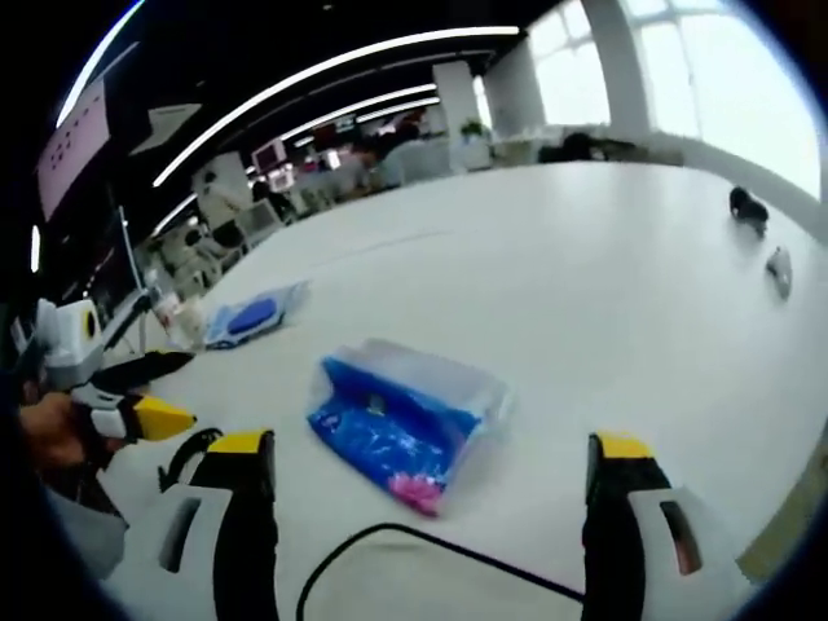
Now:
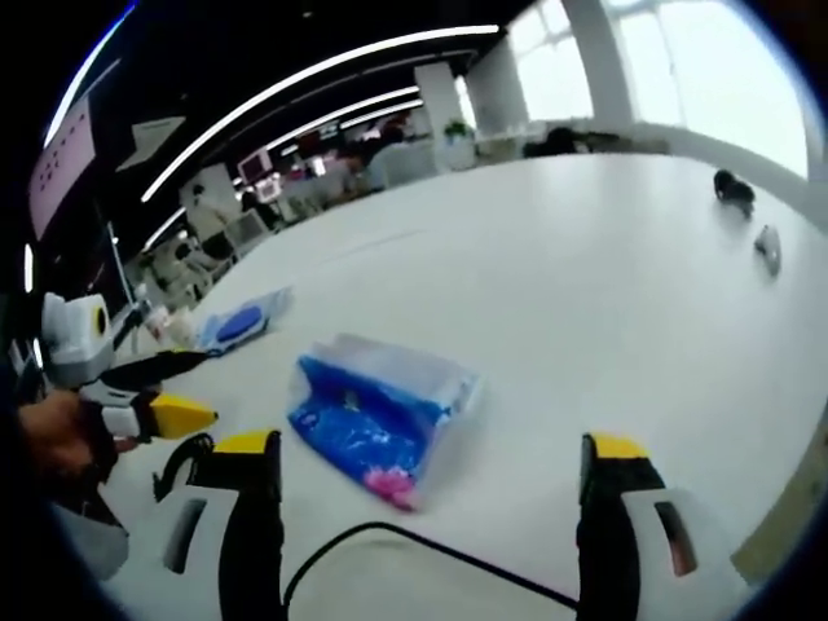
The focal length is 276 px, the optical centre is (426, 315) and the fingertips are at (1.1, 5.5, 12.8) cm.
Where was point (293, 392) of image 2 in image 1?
[314, 393]
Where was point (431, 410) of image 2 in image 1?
[462, 419]
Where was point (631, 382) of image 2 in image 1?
[644, 389]
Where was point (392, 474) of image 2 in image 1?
[419, 480]
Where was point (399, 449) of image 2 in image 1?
[426, 456]
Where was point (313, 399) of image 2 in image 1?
[335, 400]
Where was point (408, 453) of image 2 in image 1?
[435, 460]
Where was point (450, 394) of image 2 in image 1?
[482, 404]
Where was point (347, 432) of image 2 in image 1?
[370, 436]
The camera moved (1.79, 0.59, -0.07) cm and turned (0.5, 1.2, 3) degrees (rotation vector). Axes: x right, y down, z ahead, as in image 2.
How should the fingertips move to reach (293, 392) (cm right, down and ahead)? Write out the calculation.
Match in image 1: (314, 393)
Lens distortion: too large to triangulate
Estimated depth ~ 24.3 cm
Right of the camera ~ -13.3 cm
Down from the camera ~ 7.6 cm
Offset = (right, down, depth) - fingertips = (-13.3, 7.6, 24.3) - (1.1, 5.5, 12.8) = (-14.4, 2.1, 11.5) cm
Between the fingers? no
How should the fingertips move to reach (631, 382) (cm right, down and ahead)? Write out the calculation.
Match in image 1: (644, 389)
Lens distortion: too large to triangulate
Estimated depth ~ 15.5 cm
Right of the camera ~ 14.9 cm
Down from the camera ~ 4.8 cm
Offset = (right, down, depth) - fingertips = (14.9, 4.8, 15.5) - (1.1, 5.5, 12.8) = (13.8, -0.7, 2.7) cm
Between the fingers? no
